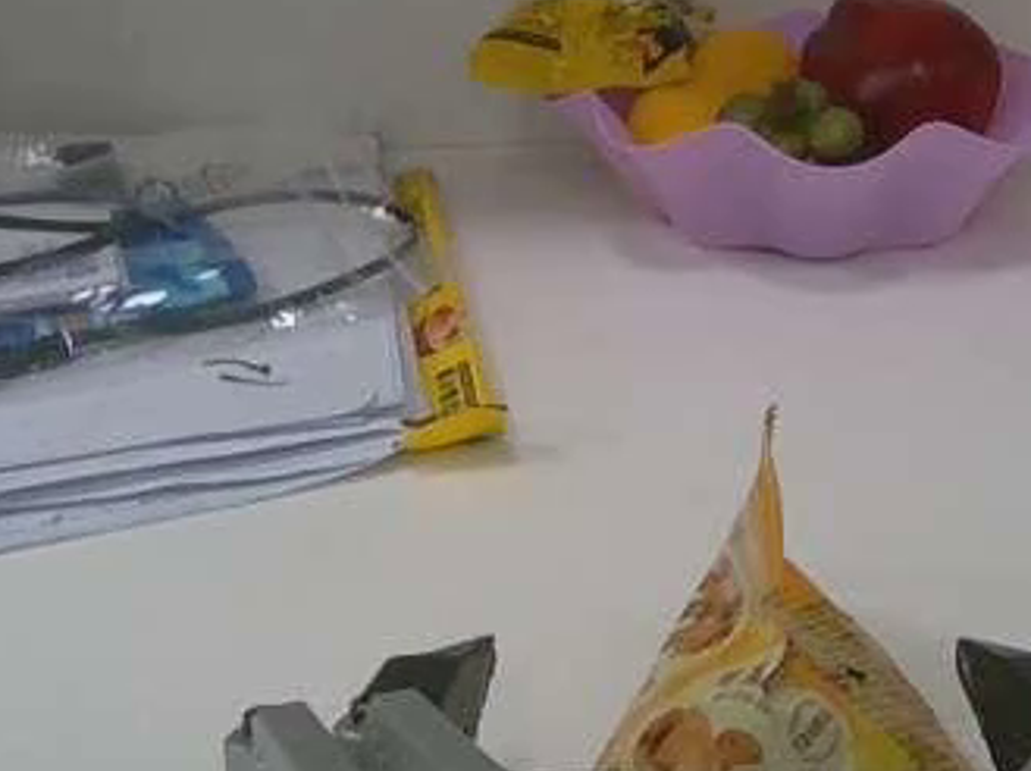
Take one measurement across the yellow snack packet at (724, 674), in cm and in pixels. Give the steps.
Physical span ≈ 4.8 cm
Opposite edges: (605, 742), (842, 608)
Span in pixels = √((842 - 605)² + (742 - 608)²) = 272 px
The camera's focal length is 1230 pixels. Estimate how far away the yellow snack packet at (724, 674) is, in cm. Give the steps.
Distance from the camera = focal length × physical span / span in pixels = 1230 × 4.8 / 272 = 21.7 cm
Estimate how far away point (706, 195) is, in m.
0.45
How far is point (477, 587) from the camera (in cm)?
29.7
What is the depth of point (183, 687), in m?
0.27
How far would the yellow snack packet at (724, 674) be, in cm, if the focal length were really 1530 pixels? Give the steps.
Distance from the camera = focal length × physical span / span in pixels = 1530 × 4.8 / 272 = 27.0 cm
